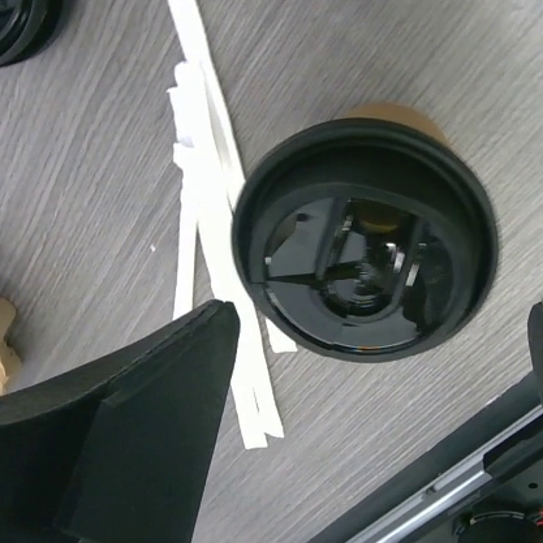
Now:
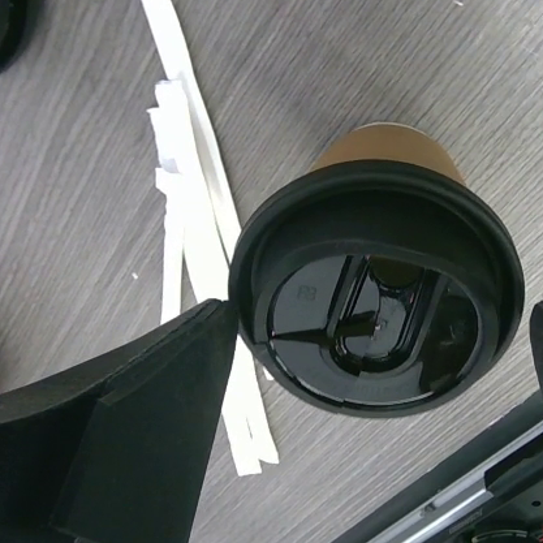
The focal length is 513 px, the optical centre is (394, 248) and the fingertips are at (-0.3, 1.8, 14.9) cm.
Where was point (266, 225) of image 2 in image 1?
[266, 175]
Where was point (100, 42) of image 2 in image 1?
[127, 27]
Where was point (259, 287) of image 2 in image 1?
[258, 227]
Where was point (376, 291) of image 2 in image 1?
[361, 241]
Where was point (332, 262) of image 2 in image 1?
[323, 204]
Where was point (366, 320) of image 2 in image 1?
[352, 267]
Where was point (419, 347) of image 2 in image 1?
[401, 291]
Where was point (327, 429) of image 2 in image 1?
[330, 404]
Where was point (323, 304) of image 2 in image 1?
[314, 247]
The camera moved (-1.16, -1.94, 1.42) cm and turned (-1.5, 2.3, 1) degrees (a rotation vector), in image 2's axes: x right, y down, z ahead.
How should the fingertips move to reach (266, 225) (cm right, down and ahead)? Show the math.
In image 1: (266, 175)
Lens distortion: small
With the camera's turn undone = (266, 175) rotated by (1.5, -2.3, -1) degrees = (242, 163)
Disparity in y = 163 − 225 = -62 px
Pixels from centre = 163 − 248 = -85 px
Depth = (focal length × move down − pixels from centre × move ahead) ÷ disparity = (513 × (-1.94) − (-85) × 1.42) ÷ (-62) = (-995.22 − (-120.7)) ÷ (-62) = -874.52 ÷ (-62) = 14.1 cm
Right of the camera = (x − centre x) × depth ÷ focal length = (266 − 394) × 14.1 ÷ 513 = -3.5 cm
Down from the camera = (y − centre y) × depth ÷ focal length = (225 − 248) × 14.1 ÷ 513 = -0.6 cm
From the fingertips = (right, down, depth) − fingertips = (-3.5, -0.6, 14.1) − (-0.3, 1.8, 14.9) = (-3.2, -2.4, -0.8) cm
Would the fingertips close on that exact spot? no
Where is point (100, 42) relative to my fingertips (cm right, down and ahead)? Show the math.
In image 1: (127, 27)
Lens distortion: small
With the camera's turn undone = (127, 27) rotated by (1.5, -2.3, -1) degrees = (93, 11)
Disparity in y = 11 − 42 = -31 px
Pixels from centre = 11 − 248 = -237 px
Depth = (focal length × move down − pixels from centre × move ahead) ÷ disparity = (513 × (-1.94) − (-237) × 1.42) ÷ (-31) = (-995.22 − (-336.54)) ÷ (-31) = -658.68 ÷ (-31) = 21.2 cm
Right of the camera ≈ -12.3 cm
Down from the camera ≈ -8.7 cm
From the fingertips = (right, down, depth) − fingertips = (-12.3, -8.7, 21.2) − (-0.3, 1.8, 14.9) = (-12.0, -10.5, 6.3) cm
Would the fingertips close on that exact spot? no
